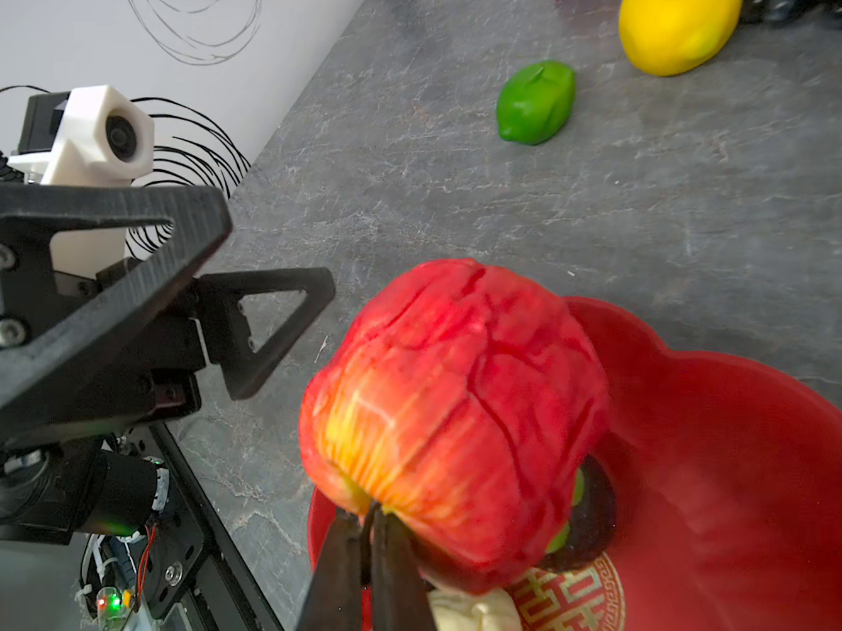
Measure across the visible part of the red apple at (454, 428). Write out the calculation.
Real size ≈ 5.9 cm
Edge pixels: (395, 513), (550, 292)
Apparent size = √((550 − 395)² + (513 − 292)²) = 270 px
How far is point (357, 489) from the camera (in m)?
0.085
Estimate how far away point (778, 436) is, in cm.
16.5
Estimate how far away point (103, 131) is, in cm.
18.6
